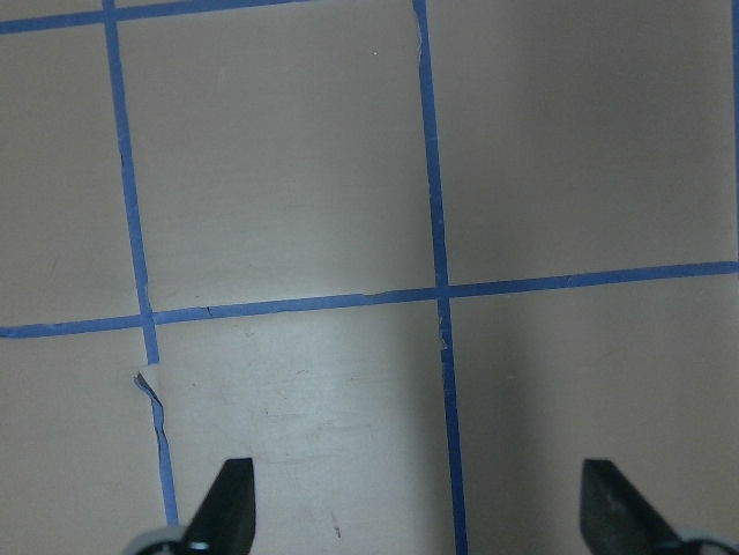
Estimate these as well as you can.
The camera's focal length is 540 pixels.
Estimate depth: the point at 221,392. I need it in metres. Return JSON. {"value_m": 0.441}
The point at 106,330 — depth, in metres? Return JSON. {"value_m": 0.437}
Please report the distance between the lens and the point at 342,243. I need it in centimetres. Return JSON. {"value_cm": 42.9}
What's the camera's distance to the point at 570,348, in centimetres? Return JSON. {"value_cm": 43.4}
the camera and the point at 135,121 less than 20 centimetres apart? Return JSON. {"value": false}
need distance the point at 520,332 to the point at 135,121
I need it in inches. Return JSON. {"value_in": 13.7}
